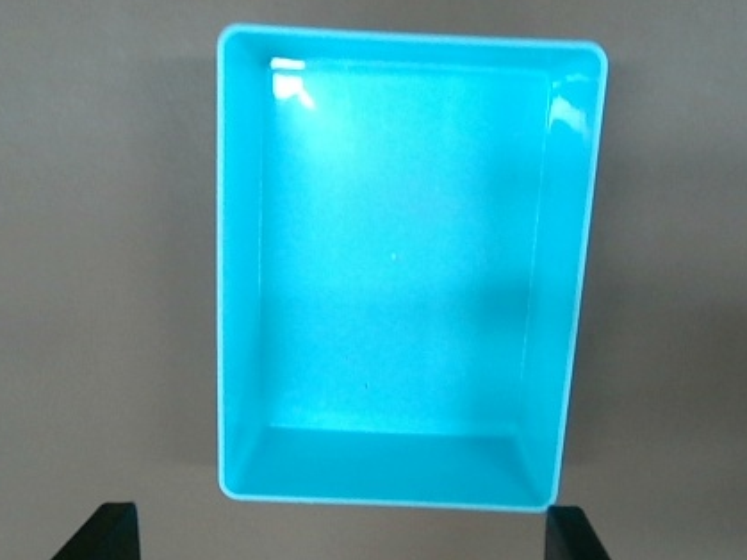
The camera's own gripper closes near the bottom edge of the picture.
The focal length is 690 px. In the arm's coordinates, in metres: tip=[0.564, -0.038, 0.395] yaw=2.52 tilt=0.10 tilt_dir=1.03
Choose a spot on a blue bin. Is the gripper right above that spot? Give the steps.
Blue bin: pixel (239, 279)
Spot straight below the gripper: (368, 267)
Error right in the picture ≈ -0.092 m
Error up in the picture ≈ 0.004 m
Picture right, in the arm's axes = (cos(yaw), sin(yaw)) = (cos(2.52), sin(2.52)) = (-0.813, 0.582)
Picture up, in the arm's axes = (-sin(yaw), cos(yaw)) = (-0.582, -0.813)
Move = error right × picture right + error up × picture up = -0.092 × (-0.813, 0.582) + 0.004 × (-0.582, -0.813) = (0.072, -0.057) m
Goal = tip + move = (0.564, -0.038) + (0.072, -0.057) = (0.636, -0.095) m
Distance to move = √(0.072² + (-0.057)²) = 0.092 m
Lined up (within 0.02 m)? 0.092 ≥ 0.02, so no
